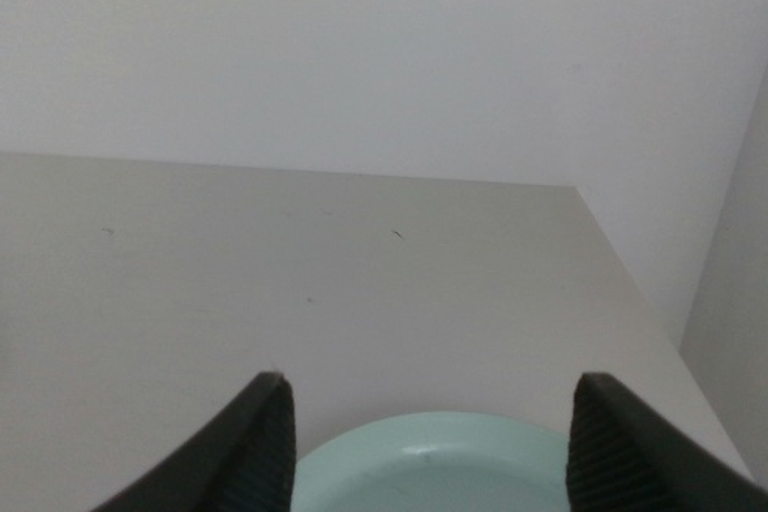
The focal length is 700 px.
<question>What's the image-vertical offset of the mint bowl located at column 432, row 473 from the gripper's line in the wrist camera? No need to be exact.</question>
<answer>Down 14 cm.</answer>
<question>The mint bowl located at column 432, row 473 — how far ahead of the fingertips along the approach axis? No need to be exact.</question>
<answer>17 cm.</answer>
